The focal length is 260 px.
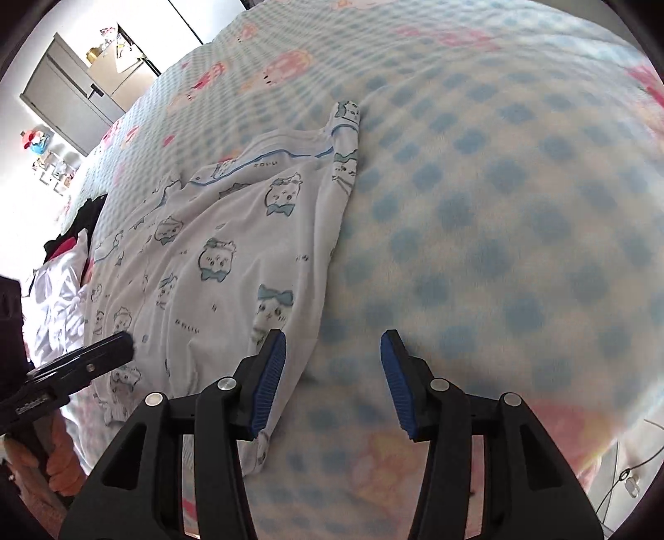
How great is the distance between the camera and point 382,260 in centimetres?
13.7

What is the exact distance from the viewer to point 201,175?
0.265 meters

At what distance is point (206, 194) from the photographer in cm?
21.9

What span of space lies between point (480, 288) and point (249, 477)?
0.182 meters

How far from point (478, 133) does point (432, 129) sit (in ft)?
0.113

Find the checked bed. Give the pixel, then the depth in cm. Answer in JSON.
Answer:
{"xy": [498, 208], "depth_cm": 10.7}

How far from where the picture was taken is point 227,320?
0.158 metres

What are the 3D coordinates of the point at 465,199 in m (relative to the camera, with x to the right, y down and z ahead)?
(0.072, -0.039, 0.120)

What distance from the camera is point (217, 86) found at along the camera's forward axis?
1.445 ft

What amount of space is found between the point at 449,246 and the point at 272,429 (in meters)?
0.138

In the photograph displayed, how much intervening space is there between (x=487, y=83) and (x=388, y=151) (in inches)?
3.95

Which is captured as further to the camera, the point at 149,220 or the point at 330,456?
the point at 149,220

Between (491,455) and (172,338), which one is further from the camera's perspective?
(172,338)

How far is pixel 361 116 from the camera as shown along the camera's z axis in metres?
0.189

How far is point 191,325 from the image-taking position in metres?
0.168

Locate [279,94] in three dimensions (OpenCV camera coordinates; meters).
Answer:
(-0.074, -0.255, 0.300)

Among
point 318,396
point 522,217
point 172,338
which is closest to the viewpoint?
point 522,217

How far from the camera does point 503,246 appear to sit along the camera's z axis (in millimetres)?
102
